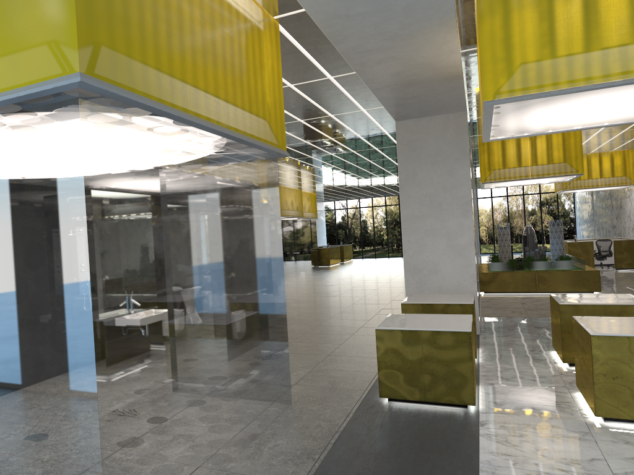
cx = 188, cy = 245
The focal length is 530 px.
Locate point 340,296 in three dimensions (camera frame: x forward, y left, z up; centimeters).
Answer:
(2183, -628, -211)

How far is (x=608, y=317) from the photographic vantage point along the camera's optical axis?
775 cm

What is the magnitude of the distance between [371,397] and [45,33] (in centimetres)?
706

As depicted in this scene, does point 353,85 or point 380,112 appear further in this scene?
point 380,112

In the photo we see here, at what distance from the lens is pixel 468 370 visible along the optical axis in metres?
7.40

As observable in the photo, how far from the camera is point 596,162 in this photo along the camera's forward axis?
1040 inches

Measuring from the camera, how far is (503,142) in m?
19.0

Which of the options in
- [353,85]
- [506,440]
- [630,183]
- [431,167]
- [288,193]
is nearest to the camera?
[506,440]

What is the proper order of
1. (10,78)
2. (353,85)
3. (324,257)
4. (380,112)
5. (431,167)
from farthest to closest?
(324,257) > (380,112) > (431,167) > (353,85) > (10,78)

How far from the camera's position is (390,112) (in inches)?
486

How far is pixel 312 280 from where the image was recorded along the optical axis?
30305 mm

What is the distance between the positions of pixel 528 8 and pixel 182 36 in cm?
435

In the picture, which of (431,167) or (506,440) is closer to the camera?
(506,440)

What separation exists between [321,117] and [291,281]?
16.6 metres

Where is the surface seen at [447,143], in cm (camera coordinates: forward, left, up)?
(1284, -630, 248)

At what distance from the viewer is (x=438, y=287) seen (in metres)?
13.0

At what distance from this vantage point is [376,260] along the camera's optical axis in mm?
46928

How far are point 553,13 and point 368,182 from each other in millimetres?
30201

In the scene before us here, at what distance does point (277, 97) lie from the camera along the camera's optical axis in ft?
26.1

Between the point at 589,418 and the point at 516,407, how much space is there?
2.71 ft

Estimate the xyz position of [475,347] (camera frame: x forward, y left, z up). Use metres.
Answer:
(9.98, -5.42, -1.94)

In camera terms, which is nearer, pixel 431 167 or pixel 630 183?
pixel 431 167

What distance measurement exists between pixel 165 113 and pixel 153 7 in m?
0.99
